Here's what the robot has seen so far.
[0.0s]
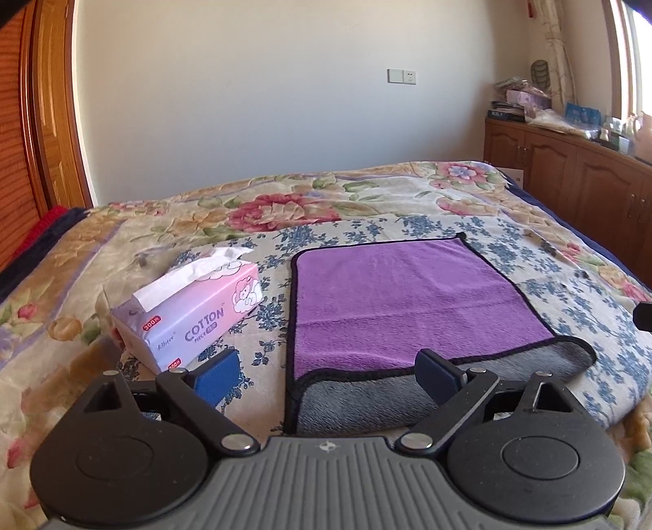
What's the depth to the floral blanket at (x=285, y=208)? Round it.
about 74cm
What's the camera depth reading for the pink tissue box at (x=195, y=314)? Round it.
about 27cm
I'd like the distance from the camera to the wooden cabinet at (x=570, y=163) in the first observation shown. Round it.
about 100cm
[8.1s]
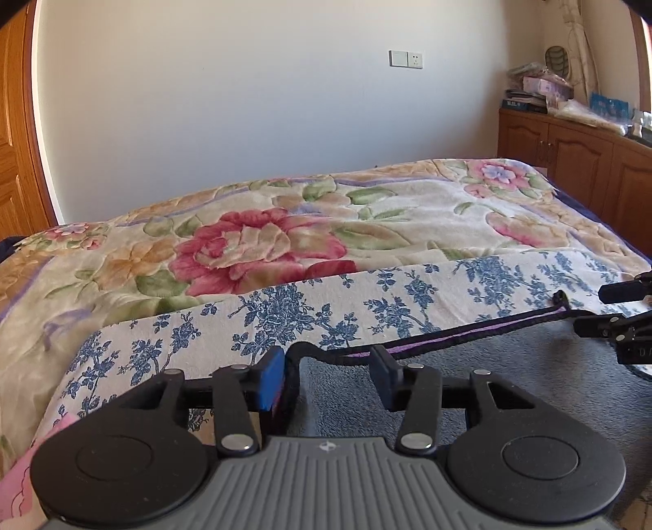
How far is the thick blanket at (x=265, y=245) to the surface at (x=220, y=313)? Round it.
about 19cm
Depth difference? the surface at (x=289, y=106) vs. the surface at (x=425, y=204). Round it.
about 67cm
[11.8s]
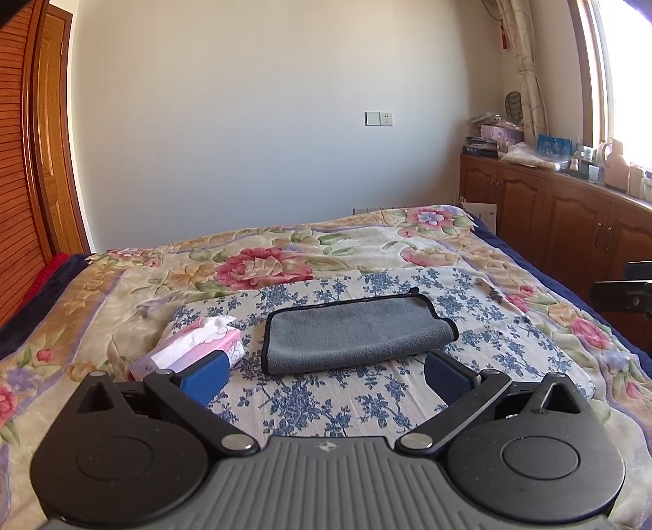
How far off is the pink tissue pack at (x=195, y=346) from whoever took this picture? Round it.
about 37cm
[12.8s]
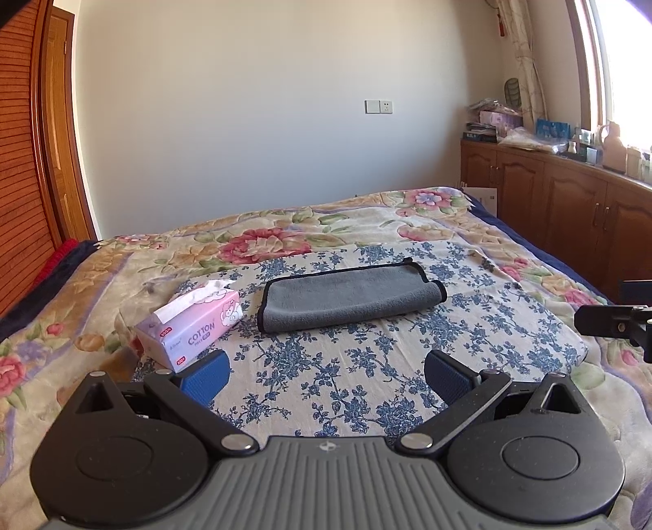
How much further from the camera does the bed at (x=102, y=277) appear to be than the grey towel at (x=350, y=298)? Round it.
about 15cm
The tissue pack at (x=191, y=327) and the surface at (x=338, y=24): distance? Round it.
about 190cm
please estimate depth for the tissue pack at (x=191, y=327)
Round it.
about 39cm
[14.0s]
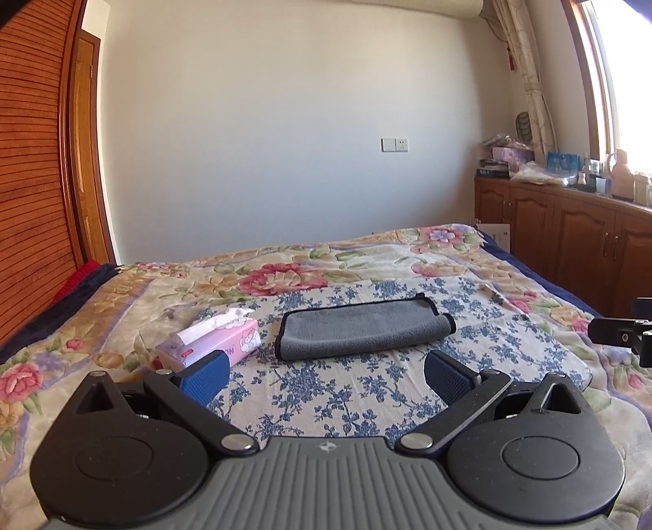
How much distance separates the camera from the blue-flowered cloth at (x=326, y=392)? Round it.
about 40cm
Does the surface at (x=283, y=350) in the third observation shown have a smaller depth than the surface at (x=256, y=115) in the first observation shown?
yes
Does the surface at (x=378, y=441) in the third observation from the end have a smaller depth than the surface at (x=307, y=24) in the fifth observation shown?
yes
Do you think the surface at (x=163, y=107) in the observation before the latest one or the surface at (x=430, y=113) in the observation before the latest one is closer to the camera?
the surface at (x=163, y=107) in the observation before the latest one
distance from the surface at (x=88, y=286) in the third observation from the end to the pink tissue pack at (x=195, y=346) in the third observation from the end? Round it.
about 57cm
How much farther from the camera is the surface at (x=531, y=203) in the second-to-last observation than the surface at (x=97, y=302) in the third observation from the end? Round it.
69cm
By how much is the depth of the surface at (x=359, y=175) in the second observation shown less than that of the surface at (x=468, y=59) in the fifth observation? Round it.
90cm
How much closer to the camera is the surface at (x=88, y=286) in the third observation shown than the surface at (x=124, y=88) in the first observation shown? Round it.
52cm
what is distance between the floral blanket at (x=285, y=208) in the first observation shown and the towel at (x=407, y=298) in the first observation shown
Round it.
about 48cm
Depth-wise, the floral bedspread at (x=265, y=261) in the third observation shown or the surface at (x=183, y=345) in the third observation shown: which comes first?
the surface at (x=183, y=345) in the third observation shown
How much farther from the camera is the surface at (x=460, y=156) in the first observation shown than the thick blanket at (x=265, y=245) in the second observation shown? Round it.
126cm
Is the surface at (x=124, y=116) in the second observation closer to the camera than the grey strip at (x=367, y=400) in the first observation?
no
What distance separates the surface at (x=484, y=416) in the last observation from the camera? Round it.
about 7cm
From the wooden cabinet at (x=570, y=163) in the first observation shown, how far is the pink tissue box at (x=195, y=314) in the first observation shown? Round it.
about 157cm
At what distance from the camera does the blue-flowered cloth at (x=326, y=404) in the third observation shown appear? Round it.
about 37cm
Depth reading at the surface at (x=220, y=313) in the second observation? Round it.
about 28cm
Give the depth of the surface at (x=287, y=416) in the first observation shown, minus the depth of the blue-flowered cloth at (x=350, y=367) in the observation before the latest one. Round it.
-18cm
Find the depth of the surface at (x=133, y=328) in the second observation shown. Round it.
about 26cm
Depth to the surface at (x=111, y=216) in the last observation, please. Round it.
about 168cm
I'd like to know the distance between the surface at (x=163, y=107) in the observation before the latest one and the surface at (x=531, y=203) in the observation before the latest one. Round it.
about 215cm
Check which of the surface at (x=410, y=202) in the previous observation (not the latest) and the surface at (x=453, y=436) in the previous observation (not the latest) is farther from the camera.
the surface at (x=410, y=202) in the previous observation (not the latest)
